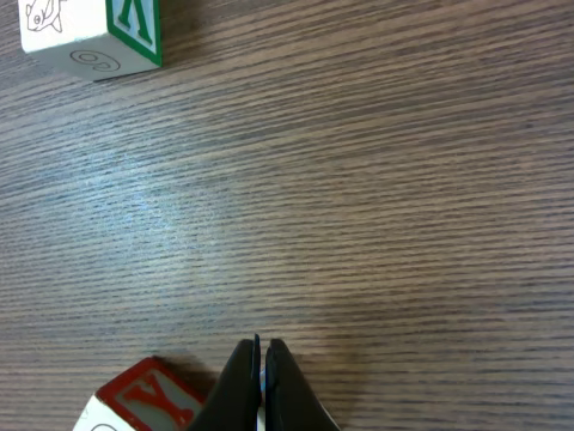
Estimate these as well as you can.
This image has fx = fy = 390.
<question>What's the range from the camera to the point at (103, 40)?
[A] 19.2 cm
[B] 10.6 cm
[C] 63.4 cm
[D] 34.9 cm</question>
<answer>[B] 10.6 cm</answer>
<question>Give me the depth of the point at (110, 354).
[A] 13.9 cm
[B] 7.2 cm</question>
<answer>[A] 13.9 cm</answer>
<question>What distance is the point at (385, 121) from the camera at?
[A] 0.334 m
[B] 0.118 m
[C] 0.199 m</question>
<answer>[B] 0.118 m</answer>
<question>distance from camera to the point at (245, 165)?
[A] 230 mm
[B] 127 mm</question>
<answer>[B] 127 mm</answer>
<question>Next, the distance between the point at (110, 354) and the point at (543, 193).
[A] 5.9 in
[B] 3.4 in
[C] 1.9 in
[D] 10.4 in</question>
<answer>[A] 5.9 in</answer>
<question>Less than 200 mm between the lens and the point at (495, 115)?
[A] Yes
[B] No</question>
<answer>[A] Yes</answer>
